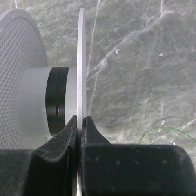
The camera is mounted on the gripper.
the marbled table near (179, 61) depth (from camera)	30.6 cm
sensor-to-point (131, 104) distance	31.7 cm
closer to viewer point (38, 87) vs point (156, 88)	point (38, 87)
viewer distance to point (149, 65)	31.5 cm
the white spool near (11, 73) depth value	14.7 cm
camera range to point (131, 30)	32.6 cm
